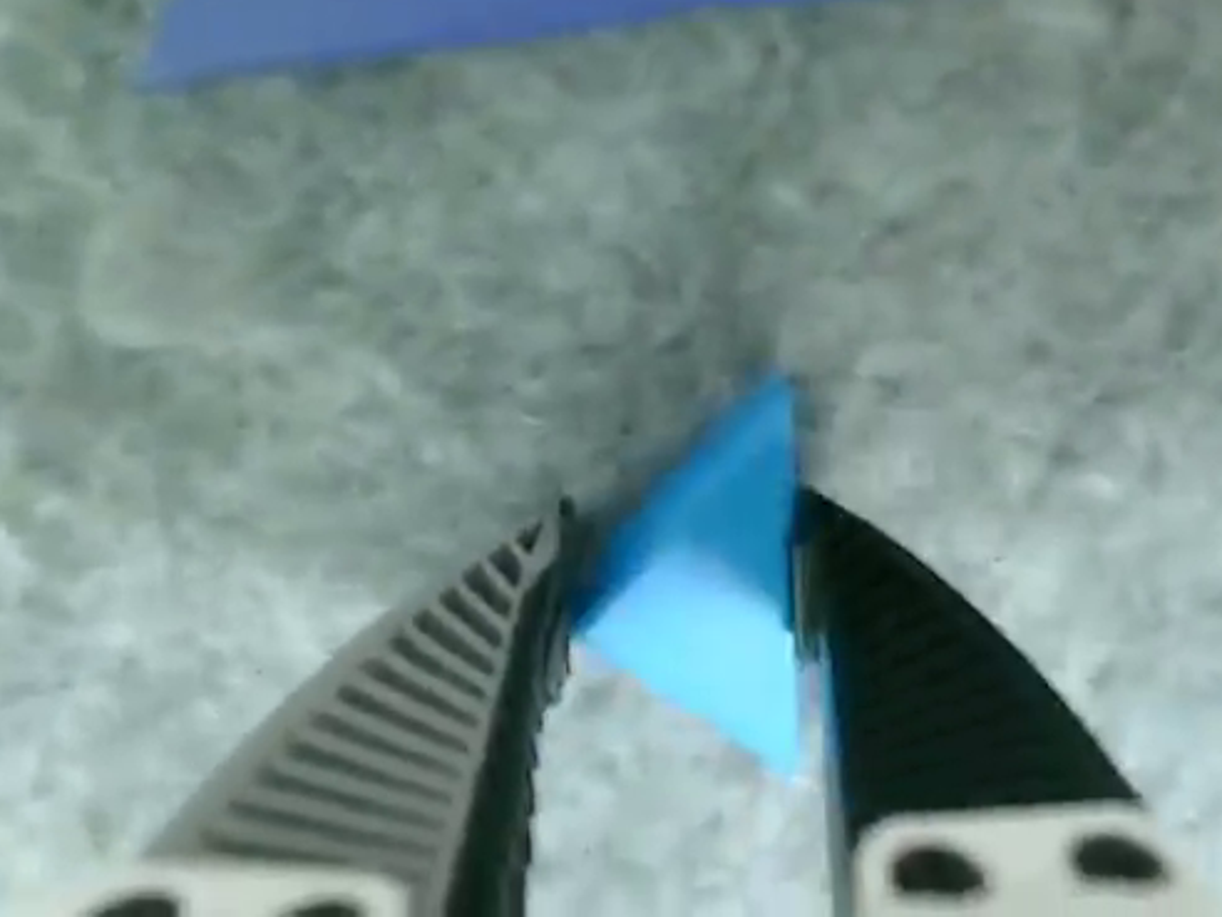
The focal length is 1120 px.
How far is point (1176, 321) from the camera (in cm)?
12.0
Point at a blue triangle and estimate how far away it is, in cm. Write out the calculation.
Pixel: (689, 605)
Edges: (596, 578), (790, 576)
Apparent size = √((790 - 596)² + (578 - 576)²) = 194 px
Physical size ≈ 2.0 cm
Distance = focal length · physical size / apparent size = 1120 · 2.0 / 194 = 11.5 cm
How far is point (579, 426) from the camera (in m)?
0.112
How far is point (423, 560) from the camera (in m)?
0.115
